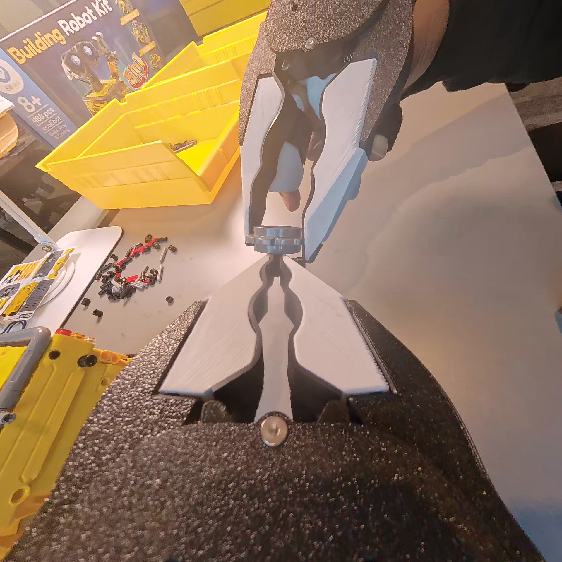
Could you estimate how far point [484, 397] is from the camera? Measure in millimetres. 146 millimetres
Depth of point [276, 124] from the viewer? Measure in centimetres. 14.4 centimetres
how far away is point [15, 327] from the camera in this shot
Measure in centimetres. 32.3 centimetres
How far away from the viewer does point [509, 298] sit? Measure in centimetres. 17.0 centimetres
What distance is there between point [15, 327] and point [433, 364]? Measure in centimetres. 49.6 centimetres
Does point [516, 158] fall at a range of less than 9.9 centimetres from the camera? No
